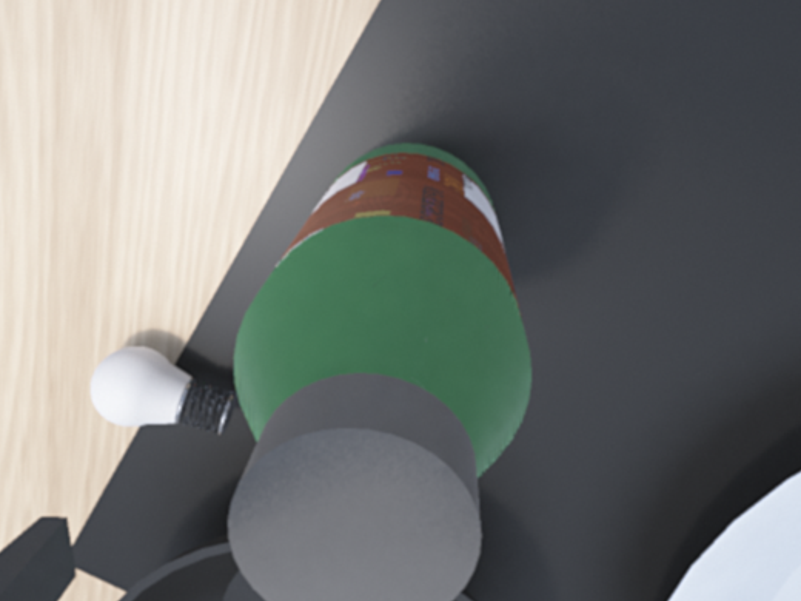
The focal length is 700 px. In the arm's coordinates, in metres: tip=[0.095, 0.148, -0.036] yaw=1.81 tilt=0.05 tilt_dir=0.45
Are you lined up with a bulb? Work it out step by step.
Bulb: pixel (156, 393)
Where the gripper would land: (439, 522)
Gap right in the picture ≈ -0.081 m
Gap up in the picture ≈ -0.036 m (measured parallel to the ground, though from here the point appears above the landing spot)
Picture right, in the arm's axes = (cos(yaw), sin(yaw)) = (cos(1.81), sin(1.81)) = (-0.237, 0.972)
Picture up, in the arm's axes = (-sin(yaw), cos(yaw)) = (-0.972, -0.237)
Move = gap right × picture right + gap up × picture up = -0.081 × (-0.237, 0.972) + (-0.036) × (-0.972, -0.237) = (0.054, -0.070) m
New position = tip + move = (0.095, 0.148) + (0.054, -0.070) = (0.149, 0.078) m
Length of the move = √(0.054² + (-0.070)²) = 0.088 m
Lined up (within 0.02 m)? 0.088 ≥ 0.02, so no
